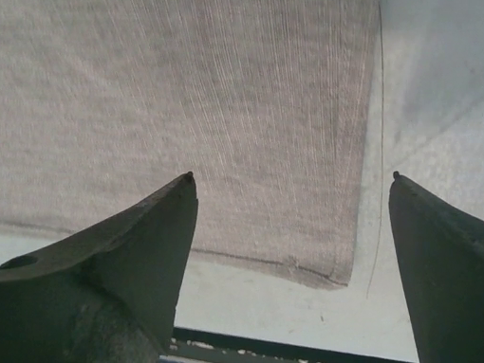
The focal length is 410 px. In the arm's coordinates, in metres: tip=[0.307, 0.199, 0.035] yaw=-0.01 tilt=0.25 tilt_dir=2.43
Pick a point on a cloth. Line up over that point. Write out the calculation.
Cloth: pixel (132, 45)
Going straight down, the gripper lands at: (304, 137)
Error right in the image ~ -0.064 m
Error up in the image ~ 0.036 m
Image right, in the arm's axes = (cos(yaw), sin(yaw)) = (cos(-0.01), sin(-0.01)) = (1.000, -0.010)
Image up, in the arm's axes = (-sin(yaw), cos(yaw)) = (0.010, 1.000)
Move = error right * image right + error up * image up = -0.064 * (1.000, -0.010) + 0.036 * (0.010, 1.000) = (-0.064, 0.037) m
Target = tip + move = (0.307, 0.199) + (-0.064, 0.037) = (0.243, 0.236) m
Length of the move = sqrt((-0.064)**2 + 0.037**2) = 0.074 m
Lined up already (within 0.02 m)? 0.074 >= 0.02, so no
